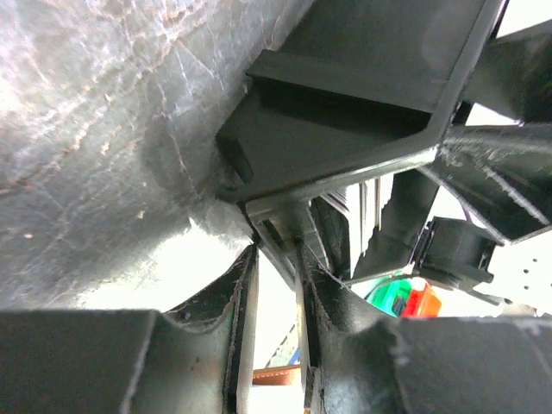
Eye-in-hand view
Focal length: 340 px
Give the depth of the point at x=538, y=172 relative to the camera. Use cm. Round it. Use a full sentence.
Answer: From the lens, the point at x=538, y=172 is about 15 cm away.
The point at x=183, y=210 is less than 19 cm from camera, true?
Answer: Yes.
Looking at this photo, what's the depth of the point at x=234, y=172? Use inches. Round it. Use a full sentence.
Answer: Relative to the camera, the point at x=234, y=172 sits at a depth of 6 in.
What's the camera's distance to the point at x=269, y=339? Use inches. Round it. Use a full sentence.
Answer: Along the camera's viewing axis, the point at x=269, y=339 is 11 in out.
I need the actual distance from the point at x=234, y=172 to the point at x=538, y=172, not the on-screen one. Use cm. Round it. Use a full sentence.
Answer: As the crow flies, the point at x=234, y=172 to the point at x=538, y=172 is 14 cm.
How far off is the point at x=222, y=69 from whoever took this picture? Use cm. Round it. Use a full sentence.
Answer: The camera is separated from the point at x=222, y=69 by 12 cm.
